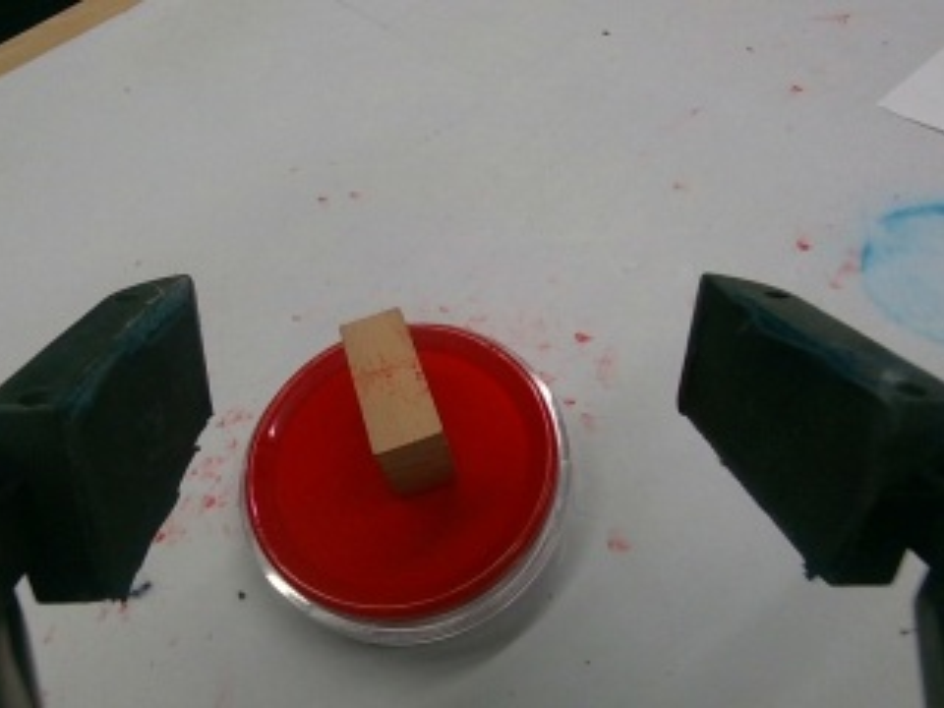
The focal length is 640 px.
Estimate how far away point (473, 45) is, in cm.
27.0
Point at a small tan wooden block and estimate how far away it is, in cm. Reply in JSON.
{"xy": [411, 449], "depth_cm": 13.2}
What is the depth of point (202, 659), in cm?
14.9
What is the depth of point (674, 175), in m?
0.20
